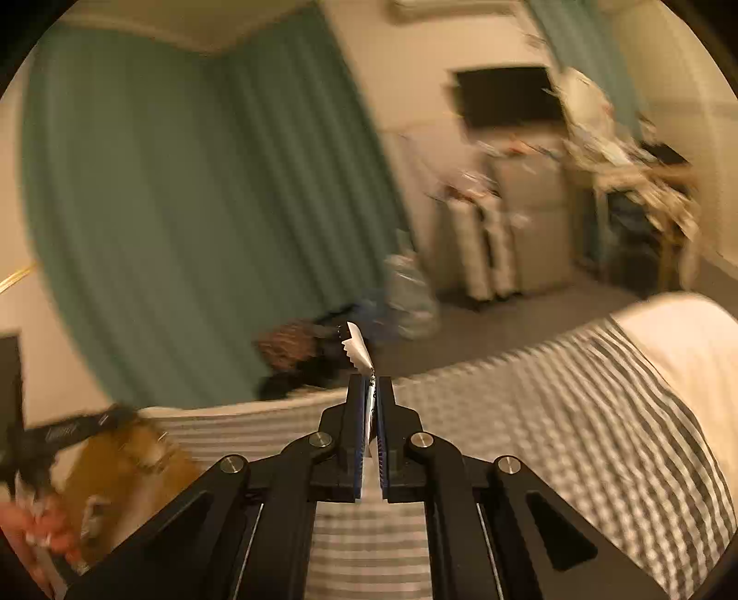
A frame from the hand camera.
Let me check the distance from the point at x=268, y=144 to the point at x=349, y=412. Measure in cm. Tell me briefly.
As the crow flies, the point at x=268, y=144 to the point at x=349, y=412 is 217.7 centimetres.

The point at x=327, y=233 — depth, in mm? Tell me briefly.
The point at x=327, y=233 appears at a camera distance of 1993 millimetres.

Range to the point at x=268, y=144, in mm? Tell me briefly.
The point at x=268, y=144 lies at roughly 1730 millimetres from the camera.

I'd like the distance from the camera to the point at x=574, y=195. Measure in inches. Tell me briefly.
From the viewpoint of this photo, the point at x=574, y=195 is 55.5 inches away.

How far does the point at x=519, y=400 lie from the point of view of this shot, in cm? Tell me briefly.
The point at x=519, y=400 sits 30.8 centimetres from the camera.

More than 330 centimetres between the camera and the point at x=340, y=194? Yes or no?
no

